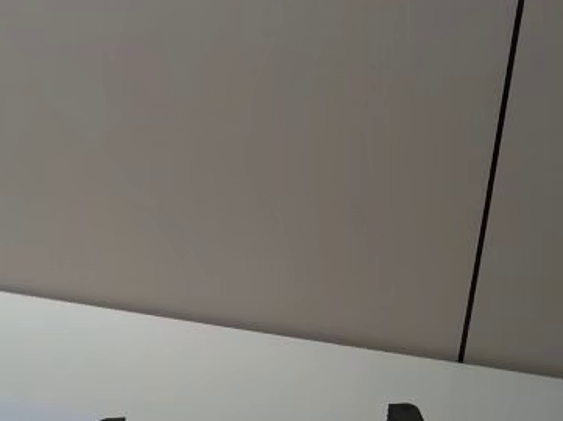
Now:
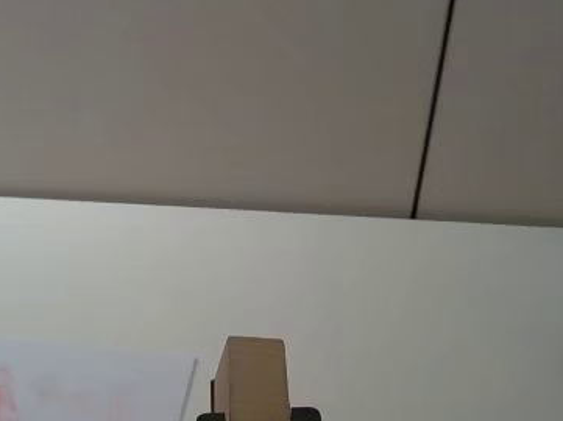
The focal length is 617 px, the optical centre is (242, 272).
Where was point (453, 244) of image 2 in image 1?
[492, 387]
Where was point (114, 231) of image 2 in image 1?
[187, 344]
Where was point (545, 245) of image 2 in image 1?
out of view
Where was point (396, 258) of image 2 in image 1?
[436, 392]
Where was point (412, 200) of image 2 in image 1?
[459, 346]
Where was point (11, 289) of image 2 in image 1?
[92, 377]
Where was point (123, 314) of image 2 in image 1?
[182, 408]
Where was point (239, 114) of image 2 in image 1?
[305, 255]
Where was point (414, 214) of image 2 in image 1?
[461, 358]
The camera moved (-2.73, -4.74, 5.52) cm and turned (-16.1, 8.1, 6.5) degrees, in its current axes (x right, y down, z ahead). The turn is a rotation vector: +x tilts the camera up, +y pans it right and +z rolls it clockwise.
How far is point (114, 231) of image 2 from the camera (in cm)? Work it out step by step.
In image 1: (187, 344)
Lens distortion: small
With the camera's turn undone = (187, 344) rotated by (16.1, -8.1, -6.5) degrees = (95, 180)
Shift in y = 180 − 231 = -51 px
Pixels from centre = 180 − 272 = -92 px
Depth = (focal length × move down − pixels from centre × move ahead) / shift = (617 × (-4.74) − (-92) × 5.52) / (-51) = (-2924.58 − (-507.84)) / (-51) = -2416.74 / (-51) = 47.4 cm
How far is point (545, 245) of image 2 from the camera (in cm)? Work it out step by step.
In image 1: out of view, so can't triangulate
Estimated depth ≈ 44.2 cm
